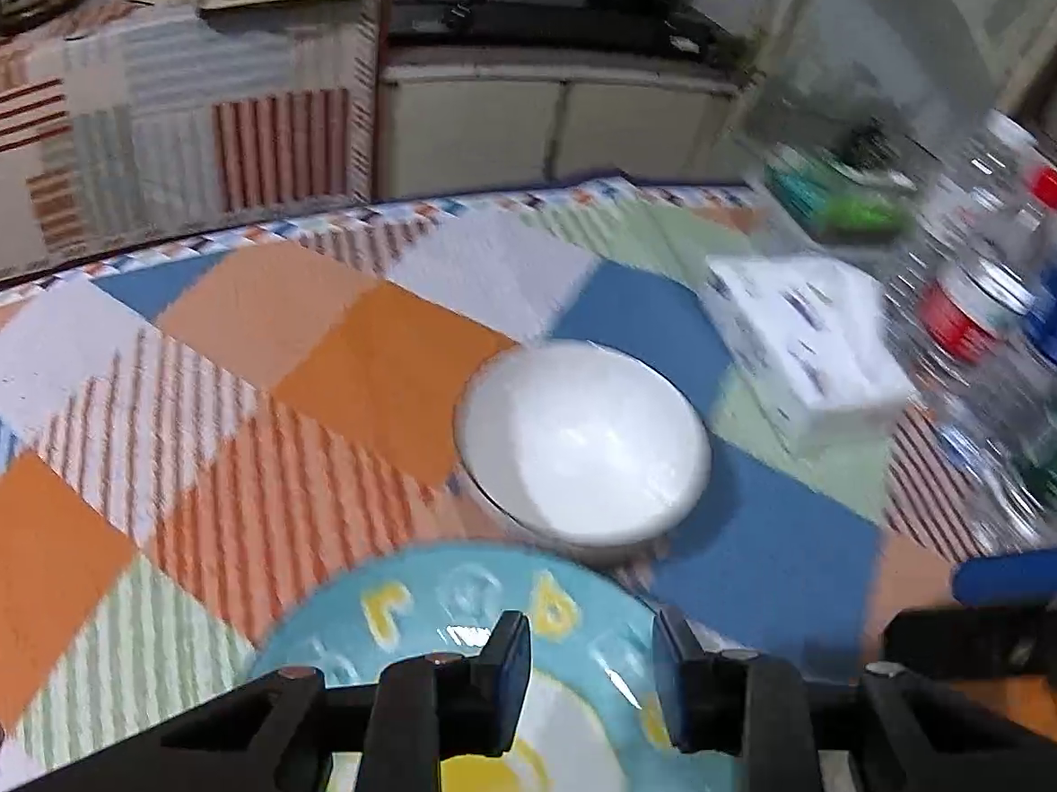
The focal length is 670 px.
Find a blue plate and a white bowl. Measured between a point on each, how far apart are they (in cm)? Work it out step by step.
Blue plate: pixel (593, 748), depth ≈ 26.4 cm
White bowl: pixel (583, 453), depth ≈ 36.4 cm
Gap across the image ≈ 12.6 cm
Depth gap = 36.4 - 26.4 = 10.0 cm
Straight-line distance = sqrt(gap across the image^2 + depth gap^2) = sqrt(12.6^2 + 10.0^2) = 16.1 cm
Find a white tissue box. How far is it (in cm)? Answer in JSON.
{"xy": [802, 323], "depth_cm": 40.2}
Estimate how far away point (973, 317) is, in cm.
39.2
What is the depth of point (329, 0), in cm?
83.3
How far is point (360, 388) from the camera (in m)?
0.382
